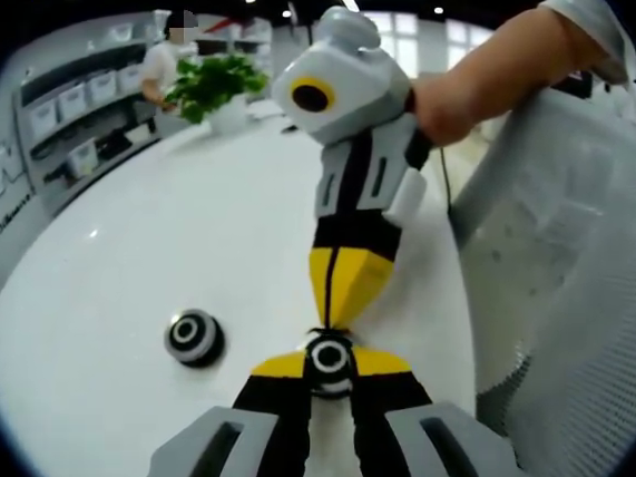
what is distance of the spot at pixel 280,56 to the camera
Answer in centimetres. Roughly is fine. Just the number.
372
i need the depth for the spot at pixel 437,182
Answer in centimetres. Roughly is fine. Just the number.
32
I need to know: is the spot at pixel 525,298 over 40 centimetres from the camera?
Yes
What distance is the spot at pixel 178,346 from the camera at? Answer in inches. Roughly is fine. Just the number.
5
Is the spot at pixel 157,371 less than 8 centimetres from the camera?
No
